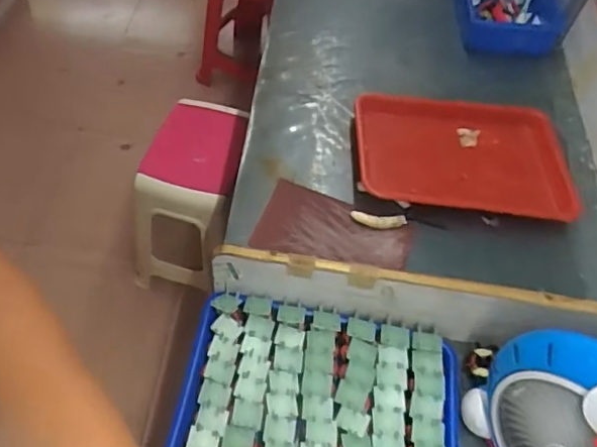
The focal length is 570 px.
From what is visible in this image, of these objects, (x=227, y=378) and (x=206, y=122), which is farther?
(x=206, y=122)

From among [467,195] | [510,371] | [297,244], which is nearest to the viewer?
[510,371]

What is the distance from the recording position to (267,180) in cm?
95.8

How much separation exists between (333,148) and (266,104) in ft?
0.56

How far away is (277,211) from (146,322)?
0.86 metres

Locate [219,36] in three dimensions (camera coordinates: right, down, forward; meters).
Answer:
(-0.326, -0.773, 2.277)

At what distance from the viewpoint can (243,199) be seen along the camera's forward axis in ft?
3.05

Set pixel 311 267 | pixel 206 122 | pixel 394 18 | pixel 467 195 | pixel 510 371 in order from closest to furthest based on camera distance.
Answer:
1. pixel 510 371
2. pixel 311 267
3. pixel 467 195
4. pixel 394 18
5. pixel 206 122

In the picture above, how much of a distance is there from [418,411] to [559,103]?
73.6cm

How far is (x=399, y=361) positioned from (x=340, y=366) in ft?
0.25

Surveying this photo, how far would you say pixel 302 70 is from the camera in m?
1.16

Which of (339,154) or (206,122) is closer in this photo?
(339,154)

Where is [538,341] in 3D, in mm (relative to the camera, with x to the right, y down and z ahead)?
(241, 119, 634)

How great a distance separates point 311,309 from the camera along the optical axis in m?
0.80

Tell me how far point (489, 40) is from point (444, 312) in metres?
0.71

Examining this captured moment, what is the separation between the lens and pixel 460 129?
109.0 centimetres

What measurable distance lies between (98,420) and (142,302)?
1.40 metres

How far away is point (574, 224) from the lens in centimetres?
96.9

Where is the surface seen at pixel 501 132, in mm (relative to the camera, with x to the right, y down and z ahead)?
(362, -168, 1088)

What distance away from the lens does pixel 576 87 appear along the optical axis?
1.22 metres

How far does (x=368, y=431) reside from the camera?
2.309ft

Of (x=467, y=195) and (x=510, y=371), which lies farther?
(x=467, y=195)

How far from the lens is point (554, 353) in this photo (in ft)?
2.02
